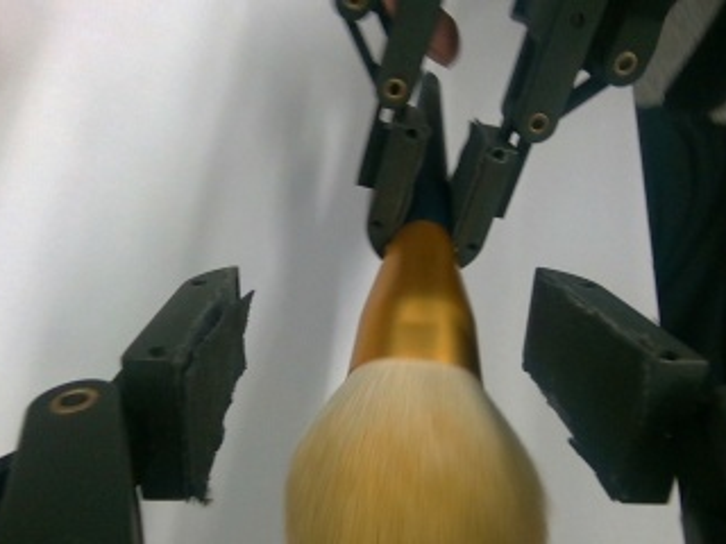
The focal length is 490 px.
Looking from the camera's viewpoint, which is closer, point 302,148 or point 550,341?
point 550,341

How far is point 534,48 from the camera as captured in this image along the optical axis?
12.4cm

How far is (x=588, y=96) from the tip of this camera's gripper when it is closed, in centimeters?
7.8

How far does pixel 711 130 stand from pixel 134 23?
0.399m

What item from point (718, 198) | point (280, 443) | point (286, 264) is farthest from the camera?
point (718, 198)

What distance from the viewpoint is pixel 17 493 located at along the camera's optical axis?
5.2cm

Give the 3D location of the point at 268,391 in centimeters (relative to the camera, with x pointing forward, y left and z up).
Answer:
(19.7, 3.8, -4.8)

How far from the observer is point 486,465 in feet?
0.232

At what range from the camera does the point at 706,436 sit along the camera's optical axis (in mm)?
67

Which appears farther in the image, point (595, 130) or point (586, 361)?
point (595, 130)

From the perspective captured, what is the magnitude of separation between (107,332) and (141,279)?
0.025m

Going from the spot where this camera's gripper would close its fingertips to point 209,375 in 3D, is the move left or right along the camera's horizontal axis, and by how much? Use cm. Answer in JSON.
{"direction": "left", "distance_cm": 3.1}

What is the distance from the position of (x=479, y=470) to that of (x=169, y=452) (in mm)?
46

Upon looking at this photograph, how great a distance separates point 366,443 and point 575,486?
0.151 metres

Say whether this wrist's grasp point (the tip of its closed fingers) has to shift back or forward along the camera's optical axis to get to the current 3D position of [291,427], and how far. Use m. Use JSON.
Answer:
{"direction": "forward", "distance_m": 0.080}

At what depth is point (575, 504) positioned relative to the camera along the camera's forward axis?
0.638 ft

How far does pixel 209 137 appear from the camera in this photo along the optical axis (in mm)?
226

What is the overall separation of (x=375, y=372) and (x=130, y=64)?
21.6cm

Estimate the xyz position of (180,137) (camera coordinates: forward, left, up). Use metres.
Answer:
(0.225, 0.085, 0.063)

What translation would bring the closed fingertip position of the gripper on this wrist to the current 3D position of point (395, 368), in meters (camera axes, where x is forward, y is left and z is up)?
(-0.017, -0.002, -0.011)

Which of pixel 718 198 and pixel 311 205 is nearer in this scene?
pixel 311 205

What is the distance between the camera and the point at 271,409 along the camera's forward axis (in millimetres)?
195

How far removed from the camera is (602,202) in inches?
9.19

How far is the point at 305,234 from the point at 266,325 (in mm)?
43

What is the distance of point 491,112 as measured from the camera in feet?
0.794

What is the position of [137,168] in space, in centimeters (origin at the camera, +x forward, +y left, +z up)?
(21.9, 10.3, 4.7)

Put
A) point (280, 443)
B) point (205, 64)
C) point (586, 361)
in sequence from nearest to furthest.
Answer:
point (586, 361)
point (280, 443)
point (205, 64)
